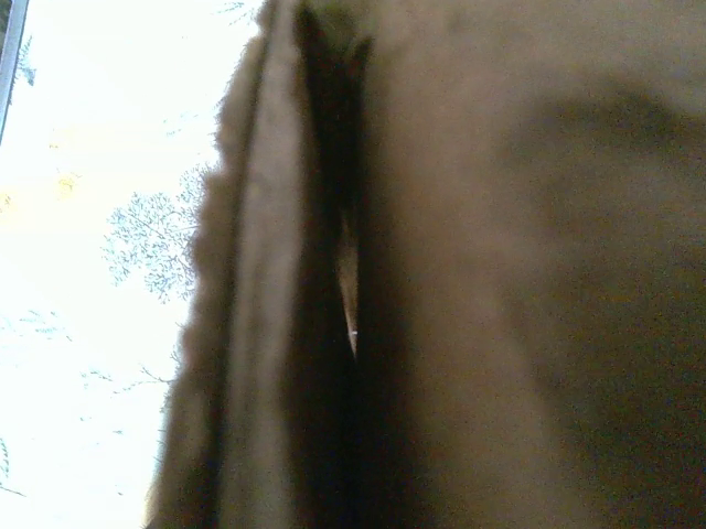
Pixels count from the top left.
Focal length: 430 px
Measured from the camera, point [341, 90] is 11.1 inches away.
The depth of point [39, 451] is 8.9 inches.
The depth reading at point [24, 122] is 11.3 inches.
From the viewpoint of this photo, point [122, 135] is 10.7 inches away.
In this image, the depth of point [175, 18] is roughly 11.4 inches.
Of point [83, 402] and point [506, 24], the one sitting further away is point [506, 24].
